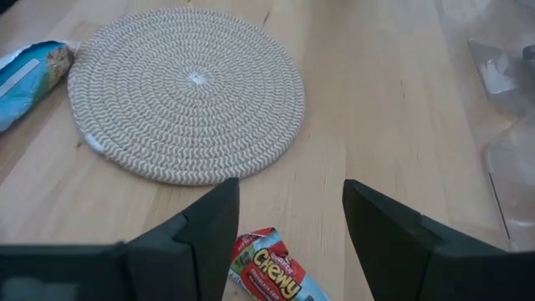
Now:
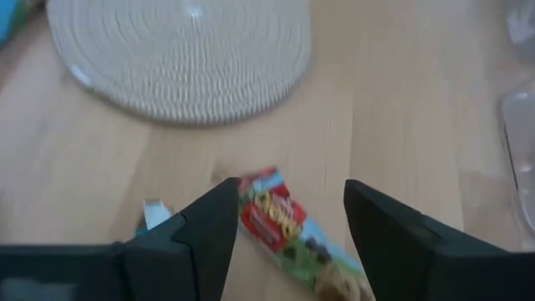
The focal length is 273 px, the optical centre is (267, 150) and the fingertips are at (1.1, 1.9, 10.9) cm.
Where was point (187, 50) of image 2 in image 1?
[191, 116]
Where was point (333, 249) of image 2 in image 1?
out of view
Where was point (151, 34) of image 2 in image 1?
[159, 102]
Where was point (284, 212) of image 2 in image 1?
[283, 271]
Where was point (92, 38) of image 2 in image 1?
[106, 106]
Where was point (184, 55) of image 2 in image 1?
[188, 121]
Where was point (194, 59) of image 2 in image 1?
[197, 124]
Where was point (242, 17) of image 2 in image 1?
[241, 82]
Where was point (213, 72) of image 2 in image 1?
[215, 135]
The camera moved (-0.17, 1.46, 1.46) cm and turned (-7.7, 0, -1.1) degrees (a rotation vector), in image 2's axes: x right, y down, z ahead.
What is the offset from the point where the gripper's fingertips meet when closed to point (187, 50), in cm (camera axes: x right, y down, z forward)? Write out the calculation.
In image 1: (191, 116)
Lens distortion: small
Without the rotation = (191, 116) rotated by (7.7, 0, 1.1) degrees = (190, 76)
Shift in y = 76 - 50 = 26 px
Pixels from centre = 76 - 150 = -74 px
Depth = (focal length · move down - pixels from centre · move ahead) / shift = (273 · 1.46 - (-74) · 1.46) / 26 = (398.58 - (-108.04)) / 26 = 506.62 / 26 = 19.5 cm
Right of the camera = (x - centre x) · depth / focal length = (187 - 267) · 19.5 / 273 = -5.7 cm
Down from the camera = (y - centre y) · depth / focal length = (50 - 150) · 19.5 / 273 = -7.1 cm
From the fingertips = (right, down, depth) - fingertips = (-5.7, -7.1, 19.5) - (1.1, 1.9, 10.9) = (-6.8, -9.0, 8.6) cm
Between the fingers? no
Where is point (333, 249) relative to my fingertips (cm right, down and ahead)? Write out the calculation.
In image 1: out of view, so can't triangulate
Depth ≈ 15.5 cm
Right of the camera = (x - centre x) · depth / focal length = (333 - 267) · 15.5 / 273 = 3.7 cm
Down from the camera = (y - centre y) · depth / focal length = (249 - 150) · 15.5 / 273 = 5.6 cm
From the fingertips = (right, down, depth) - fingertips = (3.7, 5.6, 15.5) - (1.1, 1.9, 10.9) = (2.6, 3.7, 4.6) cm
Between the fingers? no
